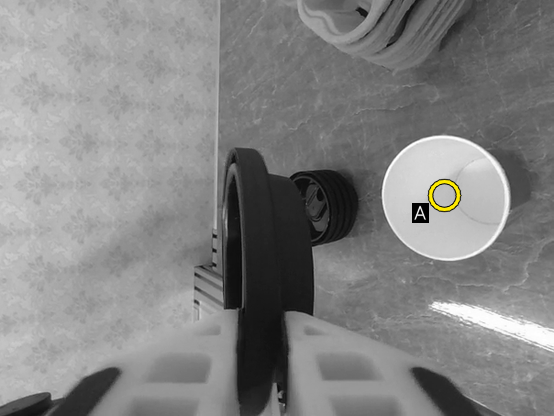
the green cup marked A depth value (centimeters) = 33.5
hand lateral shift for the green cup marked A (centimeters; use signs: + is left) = -16.9
